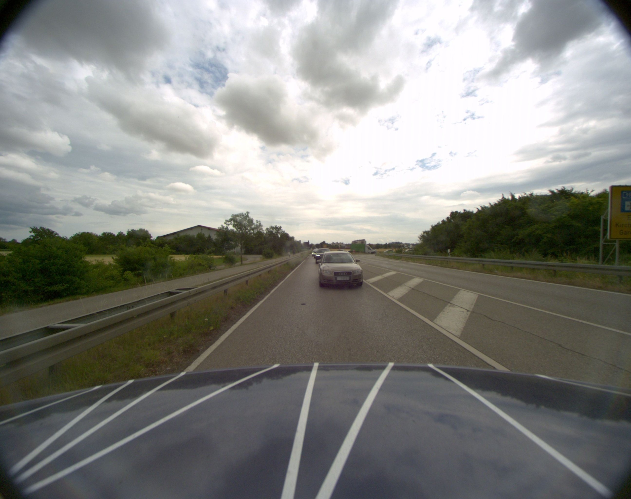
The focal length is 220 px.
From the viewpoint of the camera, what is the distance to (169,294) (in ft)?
29.5

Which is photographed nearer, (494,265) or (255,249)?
(494,265)

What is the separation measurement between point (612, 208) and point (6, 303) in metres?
21.3

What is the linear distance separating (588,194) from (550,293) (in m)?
18.4

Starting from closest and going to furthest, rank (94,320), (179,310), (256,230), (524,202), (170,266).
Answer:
(179,310) → (94,320) → (170,266) → (524,202) → (256,230)

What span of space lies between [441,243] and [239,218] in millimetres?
28799

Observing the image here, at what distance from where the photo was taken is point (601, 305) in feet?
19.1

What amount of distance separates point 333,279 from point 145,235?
244 feet

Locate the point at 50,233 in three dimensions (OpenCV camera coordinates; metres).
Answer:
(-76.90, -5.47, 63.97)

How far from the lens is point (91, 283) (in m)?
9.01

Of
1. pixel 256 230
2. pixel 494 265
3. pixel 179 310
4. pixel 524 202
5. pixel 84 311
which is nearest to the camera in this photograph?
pixel 179 310

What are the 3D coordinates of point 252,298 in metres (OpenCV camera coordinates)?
(-2.02, 1.44, 6.95)

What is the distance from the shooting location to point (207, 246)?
65539 millimetres

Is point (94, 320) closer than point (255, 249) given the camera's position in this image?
Yes

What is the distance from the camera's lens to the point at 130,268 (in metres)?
12.1

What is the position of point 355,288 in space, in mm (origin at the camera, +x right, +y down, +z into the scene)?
(1592, 1508, 9135)

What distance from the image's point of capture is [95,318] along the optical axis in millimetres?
5764

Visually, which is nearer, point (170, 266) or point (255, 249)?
point (170, 266)

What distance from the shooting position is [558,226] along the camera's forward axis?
16.2 meters

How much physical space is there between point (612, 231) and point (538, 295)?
14.8 feet

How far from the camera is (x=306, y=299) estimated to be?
7430mm

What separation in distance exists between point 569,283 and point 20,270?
1944 cm

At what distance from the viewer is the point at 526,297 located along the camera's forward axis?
686 cm
